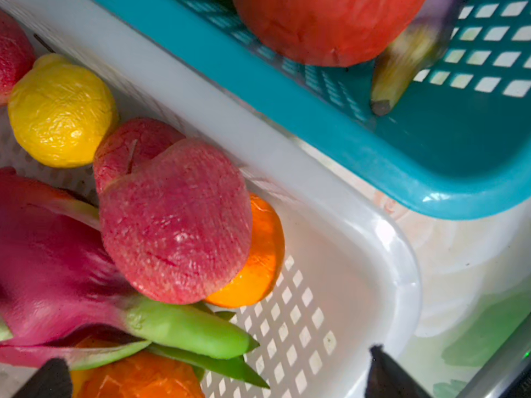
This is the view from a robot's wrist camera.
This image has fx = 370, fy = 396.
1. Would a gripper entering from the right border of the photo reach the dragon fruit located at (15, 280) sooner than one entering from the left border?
no
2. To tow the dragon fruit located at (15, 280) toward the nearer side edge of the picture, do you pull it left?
yes
